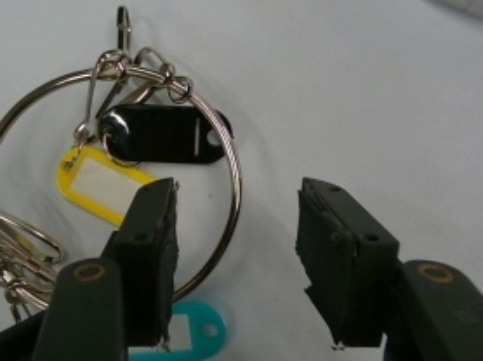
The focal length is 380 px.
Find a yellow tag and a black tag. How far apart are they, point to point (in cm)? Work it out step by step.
Yellow tag: at (99, 184), depth ≈ 14.3 cm
Black tag: at (153, 132), depth ≈ 13.5 cm
Gap across the image ≈ 2.8 cm
Depth gap = 14.3 - 13.5 = 0.8 cm
Total distance = √(gap across the image² + depth gap²) = √(2.8² + 0.8²) = 2.9 cm
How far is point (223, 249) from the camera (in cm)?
12.3
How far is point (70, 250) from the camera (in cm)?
14.5
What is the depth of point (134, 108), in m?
0.132
